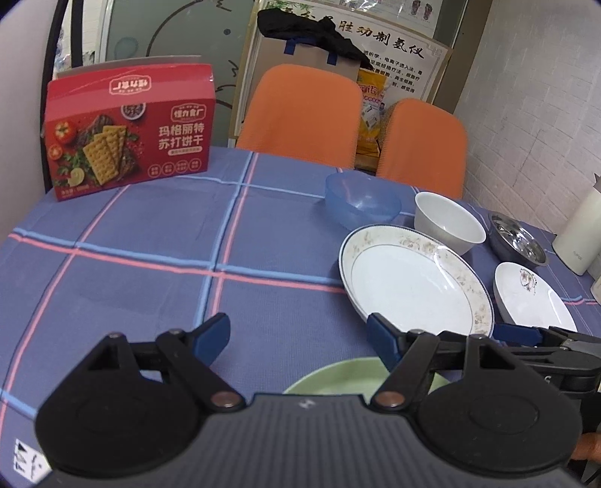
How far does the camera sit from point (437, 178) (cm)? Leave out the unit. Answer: 94.6
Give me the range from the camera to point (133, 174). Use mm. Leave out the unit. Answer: 300
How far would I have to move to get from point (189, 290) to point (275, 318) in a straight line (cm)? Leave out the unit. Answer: 7.6
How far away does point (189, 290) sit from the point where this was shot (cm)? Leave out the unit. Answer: 21.7
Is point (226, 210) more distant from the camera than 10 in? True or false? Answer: true
